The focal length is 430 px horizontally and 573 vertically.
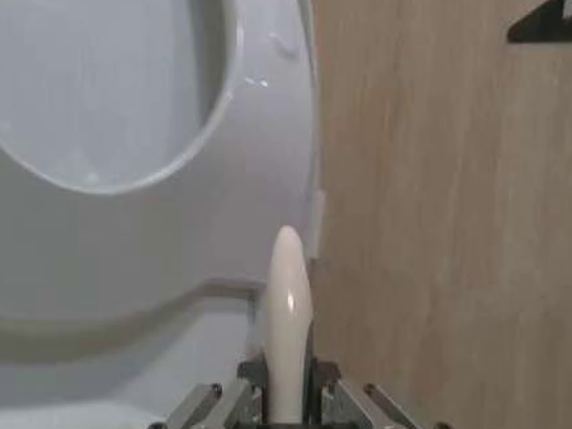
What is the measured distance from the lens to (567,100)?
0.578 m

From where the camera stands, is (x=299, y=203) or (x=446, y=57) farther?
(x=446, y=57)

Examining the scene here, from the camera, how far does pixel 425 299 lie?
0.657 m

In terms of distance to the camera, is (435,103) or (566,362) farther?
(435,103)

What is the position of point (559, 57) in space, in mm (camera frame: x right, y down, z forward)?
(358, -154, 584)

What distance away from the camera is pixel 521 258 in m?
0.586

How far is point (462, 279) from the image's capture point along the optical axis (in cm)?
62.8

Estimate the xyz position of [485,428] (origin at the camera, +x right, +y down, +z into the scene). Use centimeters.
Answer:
(26.8, 21.7, 58.1)

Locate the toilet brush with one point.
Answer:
(286, 320)

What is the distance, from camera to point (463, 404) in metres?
0.600

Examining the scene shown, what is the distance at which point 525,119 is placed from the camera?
23.89 inches

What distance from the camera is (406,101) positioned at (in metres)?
0.722

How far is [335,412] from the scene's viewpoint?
0.153 meters

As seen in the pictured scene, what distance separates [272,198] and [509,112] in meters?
0.441

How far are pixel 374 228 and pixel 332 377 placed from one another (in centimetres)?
57.5

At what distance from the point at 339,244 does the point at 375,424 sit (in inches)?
25.47

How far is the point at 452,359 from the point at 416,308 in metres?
0.077

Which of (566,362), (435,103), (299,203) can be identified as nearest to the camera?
(299,203)
